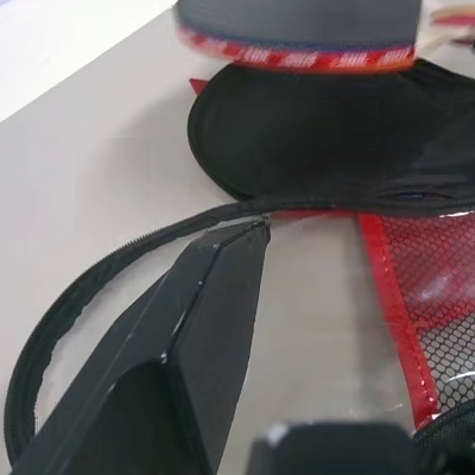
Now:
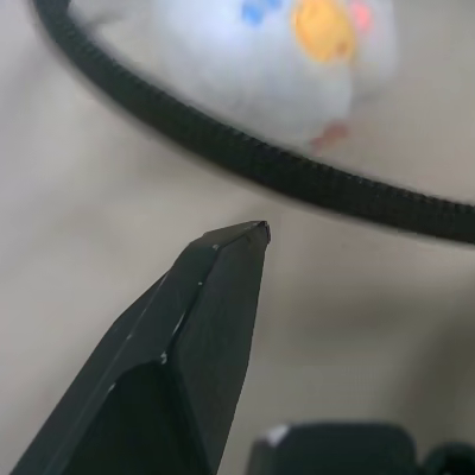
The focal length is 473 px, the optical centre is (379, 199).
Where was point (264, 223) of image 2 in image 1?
on the gripper
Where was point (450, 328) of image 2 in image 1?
out of view
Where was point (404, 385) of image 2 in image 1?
out of view
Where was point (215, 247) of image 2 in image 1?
on the gripper
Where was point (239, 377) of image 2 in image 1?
on the gripper
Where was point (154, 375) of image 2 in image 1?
on the gripper
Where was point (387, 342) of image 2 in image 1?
out of view
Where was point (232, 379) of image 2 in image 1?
on the gripper
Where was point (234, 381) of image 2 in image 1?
on the gripper
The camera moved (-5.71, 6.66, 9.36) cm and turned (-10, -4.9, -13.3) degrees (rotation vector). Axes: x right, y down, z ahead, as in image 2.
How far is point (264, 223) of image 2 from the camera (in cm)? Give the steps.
In image 1: it moves with the camera, so can't triangulate
Depth by eye ≈ 9.5 cm
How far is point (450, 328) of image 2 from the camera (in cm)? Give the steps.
In image 1: out of view, so can't triangulate
Depth by eye ≈ 10.4 cm
